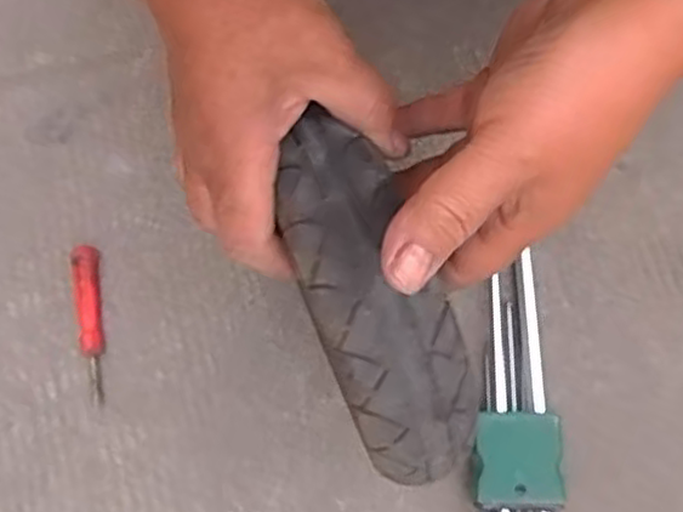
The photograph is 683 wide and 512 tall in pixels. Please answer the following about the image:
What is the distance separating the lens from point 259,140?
11.45 inches

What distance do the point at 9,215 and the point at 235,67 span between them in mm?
274

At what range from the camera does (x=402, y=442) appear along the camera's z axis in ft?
1.01

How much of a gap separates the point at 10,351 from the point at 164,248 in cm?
10.8

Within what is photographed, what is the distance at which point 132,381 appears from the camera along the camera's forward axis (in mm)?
473

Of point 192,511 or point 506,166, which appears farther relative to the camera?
point 192,511

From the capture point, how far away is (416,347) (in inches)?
11.41

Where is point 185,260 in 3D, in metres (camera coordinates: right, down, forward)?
(-0.096, 0.001, 0.482)

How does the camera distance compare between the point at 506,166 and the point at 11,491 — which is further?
the point at 11,491

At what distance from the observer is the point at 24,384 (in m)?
0.47

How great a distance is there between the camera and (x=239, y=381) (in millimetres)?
470

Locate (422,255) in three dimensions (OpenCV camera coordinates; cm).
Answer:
(2.5, -0.1, 23.9)

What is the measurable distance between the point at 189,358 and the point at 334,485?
0.367 ft

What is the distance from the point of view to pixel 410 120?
337 mm

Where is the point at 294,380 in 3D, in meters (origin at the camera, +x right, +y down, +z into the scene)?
(-0.027, 0.072, 0.470)

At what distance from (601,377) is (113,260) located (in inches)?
12.03

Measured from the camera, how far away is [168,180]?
19.33 inches

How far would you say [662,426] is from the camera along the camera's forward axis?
0.47 m

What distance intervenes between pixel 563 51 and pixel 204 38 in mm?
131

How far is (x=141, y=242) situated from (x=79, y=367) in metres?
0.08
